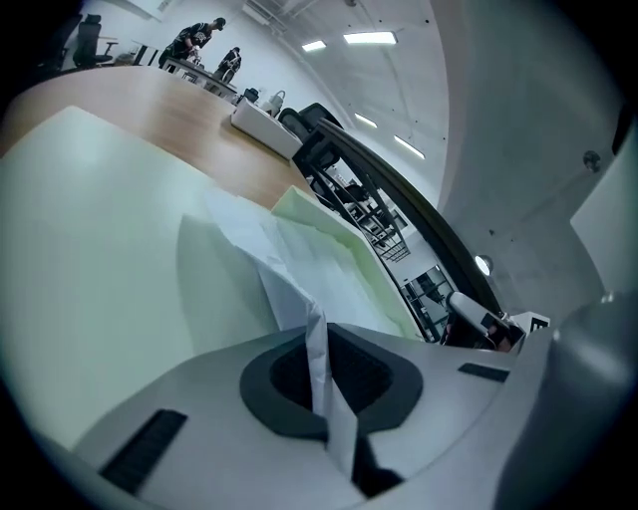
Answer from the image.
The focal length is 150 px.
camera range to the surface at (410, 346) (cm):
6.7
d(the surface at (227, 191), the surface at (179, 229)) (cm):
10.8
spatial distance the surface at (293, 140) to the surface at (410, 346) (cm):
62.7
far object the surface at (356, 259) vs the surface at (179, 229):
surface at (356, 259)
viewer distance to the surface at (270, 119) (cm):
37.4
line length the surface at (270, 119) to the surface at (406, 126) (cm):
450.3
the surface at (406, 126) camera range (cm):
288.8
